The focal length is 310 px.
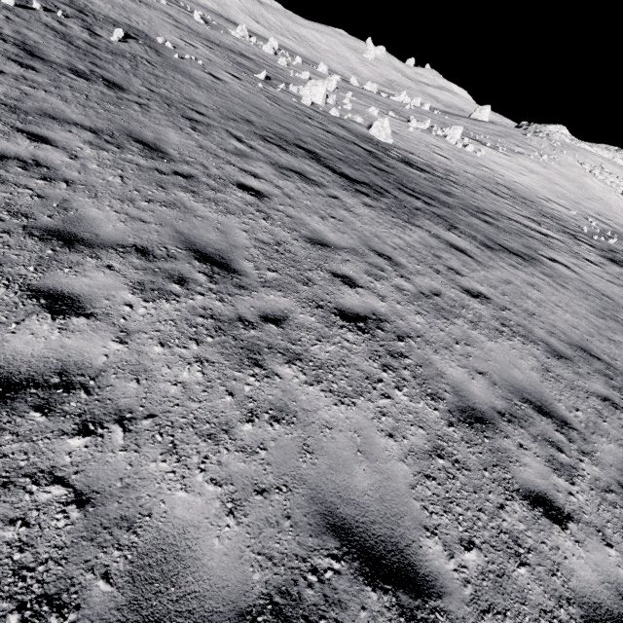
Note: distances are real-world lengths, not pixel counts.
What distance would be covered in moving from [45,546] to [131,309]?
2.16 metres

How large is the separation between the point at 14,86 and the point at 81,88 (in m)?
1.63

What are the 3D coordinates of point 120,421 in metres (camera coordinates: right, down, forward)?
(-1.59, 0.91, 2.59)

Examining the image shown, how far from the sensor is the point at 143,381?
2910 millimetres

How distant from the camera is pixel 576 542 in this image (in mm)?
3422

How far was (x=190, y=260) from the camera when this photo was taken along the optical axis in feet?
14.6

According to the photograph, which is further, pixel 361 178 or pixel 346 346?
pixel 361 178

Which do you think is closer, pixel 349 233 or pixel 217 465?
pixel 217 465

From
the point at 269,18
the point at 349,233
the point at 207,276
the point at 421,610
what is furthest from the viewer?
the point at 269,18

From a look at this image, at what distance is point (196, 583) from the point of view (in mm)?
2051

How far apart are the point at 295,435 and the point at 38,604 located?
196cm

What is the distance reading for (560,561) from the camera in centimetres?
318

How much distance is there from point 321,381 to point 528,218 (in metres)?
21.6

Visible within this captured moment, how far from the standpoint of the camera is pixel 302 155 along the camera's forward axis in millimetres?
10883

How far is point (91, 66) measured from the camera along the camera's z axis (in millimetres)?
9203

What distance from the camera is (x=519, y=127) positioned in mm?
60312

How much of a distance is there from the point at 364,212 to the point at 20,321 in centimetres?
792

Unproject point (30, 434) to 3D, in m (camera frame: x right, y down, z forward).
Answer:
(-2.07, 0.91, 2.30)

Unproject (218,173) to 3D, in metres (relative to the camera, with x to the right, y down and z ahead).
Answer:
(-2.10, -3.11, 7.04)

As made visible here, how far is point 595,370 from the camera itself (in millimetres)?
7039

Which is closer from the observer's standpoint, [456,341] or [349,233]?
[456,341]

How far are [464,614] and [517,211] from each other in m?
22.7

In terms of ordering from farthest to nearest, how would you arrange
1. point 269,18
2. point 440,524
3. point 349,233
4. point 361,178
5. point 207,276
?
1. point 269,18
2. point 361,178
3. point 349,233
4. point 207,276
5. point 440,524
